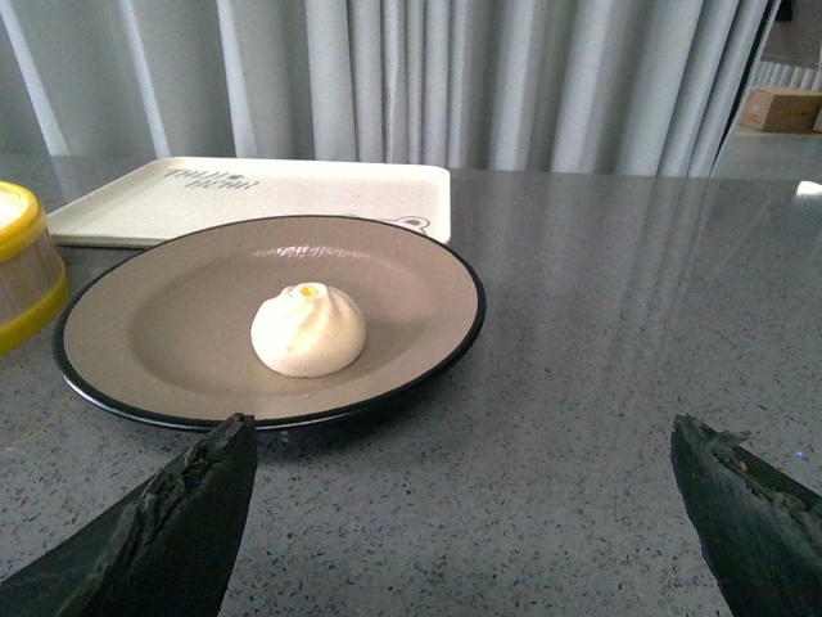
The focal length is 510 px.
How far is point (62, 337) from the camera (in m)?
0.240
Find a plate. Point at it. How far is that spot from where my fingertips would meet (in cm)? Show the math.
Where the fingertips would meet: pixel (451, 429), depth ≈ 10.0 cm
Plate: pixel (152, 341), depth ≈ 27.6 cm
Ahead = object depth - fingertip depth = 27.6 - 10.0 = 17.6 cm
Right of the fingertips ≈ -14.9 cm
Down from the fingertips ≈ -0.8 cm
Distance = √(ahead² + right² + down²) = √(17.6² + (-14.9)² + (-0.8)²) = 23.1 cm
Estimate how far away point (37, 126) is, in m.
0.742
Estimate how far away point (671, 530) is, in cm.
21.1
